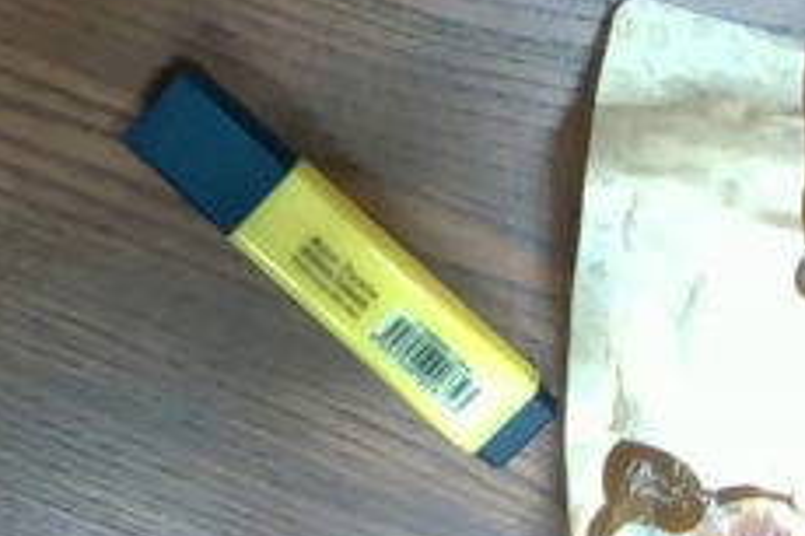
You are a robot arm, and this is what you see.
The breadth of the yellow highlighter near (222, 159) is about 2.4 cm.
